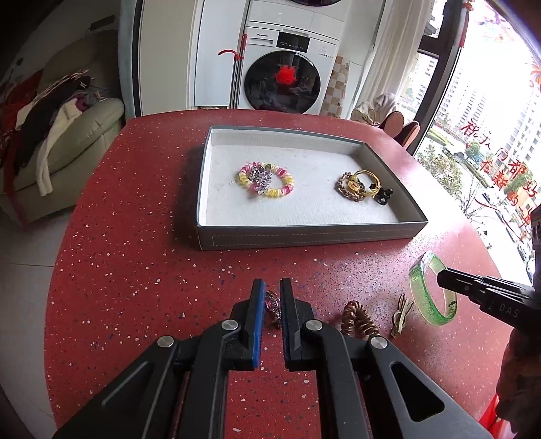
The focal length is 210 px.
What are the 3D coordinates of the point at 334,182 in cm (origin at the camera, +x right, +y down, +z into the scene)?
(9.2, -7.2, 29.4)

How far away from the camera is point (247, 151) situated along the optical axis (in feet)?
1.016

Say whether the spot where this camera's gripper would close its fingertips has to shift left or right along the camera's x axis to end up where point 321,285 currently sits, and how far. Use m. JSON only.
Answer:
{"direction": "right", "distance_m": 0.046}

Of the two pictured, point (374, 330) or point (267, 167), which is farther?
point (267, 167)

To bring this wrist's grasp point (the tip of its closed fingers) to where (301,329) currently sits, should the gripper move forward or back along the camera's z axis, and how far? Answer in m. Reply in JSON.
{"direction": "back", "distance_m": 0.054}

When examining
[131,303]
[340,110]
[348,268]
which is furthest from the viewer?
[340,110]

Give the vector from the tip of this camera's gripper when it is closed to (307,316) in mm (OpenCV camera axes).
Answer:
(15, 3, -45)

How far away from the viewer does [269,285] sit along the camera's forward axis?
0.181m

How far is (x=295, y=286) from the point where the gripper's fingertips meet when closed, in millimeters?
59

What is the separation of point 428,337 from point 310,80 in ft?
4.622

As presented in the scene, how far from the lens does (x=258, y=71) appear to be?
977 mm

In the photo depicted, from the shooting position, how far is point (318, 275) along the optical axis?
19.4 centimetres

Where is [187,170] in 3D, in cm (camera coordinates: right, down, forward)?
(-11.9, -8.4, 26.4)

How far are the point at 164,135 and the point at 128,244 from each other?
0.813 feet

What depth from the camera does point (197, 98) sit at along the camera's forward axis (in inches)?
42.42

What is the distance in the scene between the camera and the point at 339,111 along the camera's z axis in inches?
51.65

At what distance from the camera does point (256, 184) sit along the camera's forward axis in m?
0.245

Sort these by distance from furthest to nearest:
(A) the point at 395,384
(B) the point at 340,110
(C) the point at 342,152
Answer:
1. (B) the point at 340,110
2. (C) the point at 342,152
3. (A) the point at 395,384

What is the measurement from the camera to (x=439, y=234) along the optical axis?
27.9 centimetres

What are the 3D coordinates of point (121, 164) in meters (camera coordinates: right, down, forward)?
(-0.244, -0.107, 0.259)

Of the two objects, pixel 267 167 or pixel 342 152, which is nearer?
pixel 267 167

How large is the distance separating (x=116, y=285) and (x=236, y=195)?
0.166m

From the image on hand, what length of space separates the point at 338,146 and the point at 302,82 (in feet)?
3.483

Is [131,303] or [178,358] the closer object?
[178,358]

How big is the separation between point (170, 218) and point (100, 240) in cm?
9.1

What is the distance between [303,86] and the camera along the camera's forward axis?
1.090 metres

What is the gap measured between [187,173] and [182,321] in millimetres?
195
